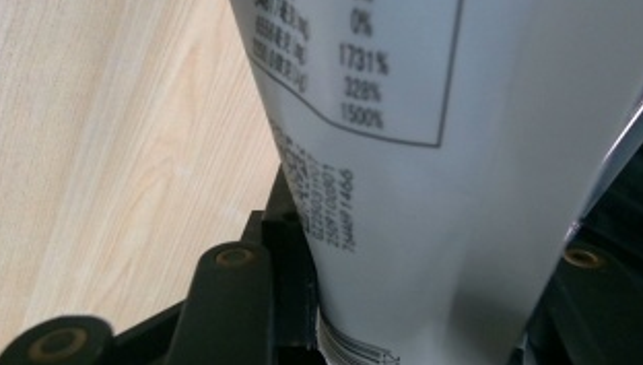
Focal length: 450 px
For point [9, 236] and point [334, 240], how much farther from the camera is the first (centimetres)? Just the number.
13.9

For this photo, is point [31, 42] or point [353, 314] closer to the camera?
point [353, 314]

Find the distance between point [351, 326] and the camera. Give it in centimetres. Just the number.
8.4

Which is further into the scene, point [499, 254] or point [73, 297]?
point [73, 297]

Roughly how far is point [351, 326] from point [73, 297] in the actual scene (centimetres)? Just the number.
25.1

